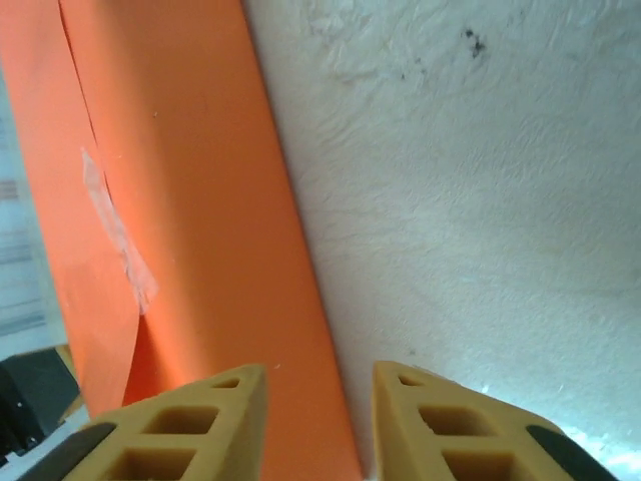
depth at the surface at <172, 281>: 0.143 metres
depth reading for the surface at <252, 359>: 0.156 metres
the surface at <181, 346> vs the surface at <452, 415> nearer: the surface at <452, 415>
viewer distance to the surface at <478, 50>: 0.115 metres
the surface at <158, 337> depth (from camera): 0.147 metres
